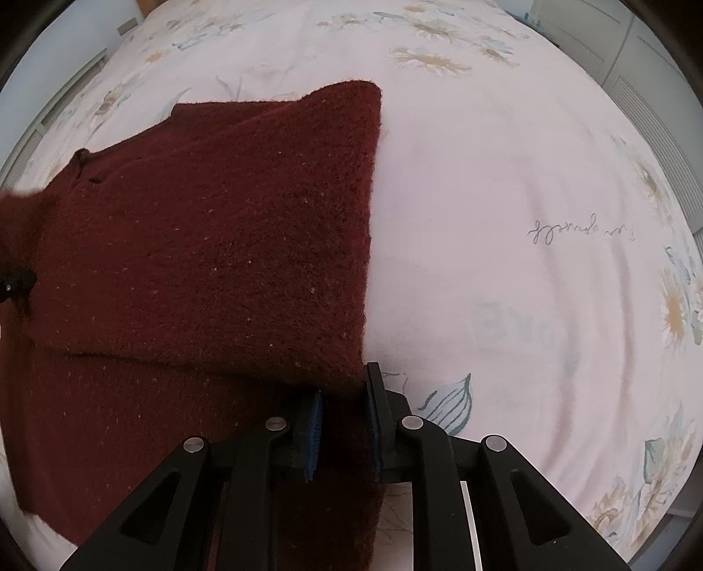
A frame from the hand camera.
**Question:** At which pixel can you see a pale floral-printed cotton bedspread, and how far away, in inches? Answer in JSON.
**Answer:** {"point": [505, 176], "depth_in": 6}

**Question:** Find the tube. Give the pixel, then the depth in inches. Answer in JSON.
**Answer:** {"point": null, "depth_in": null}

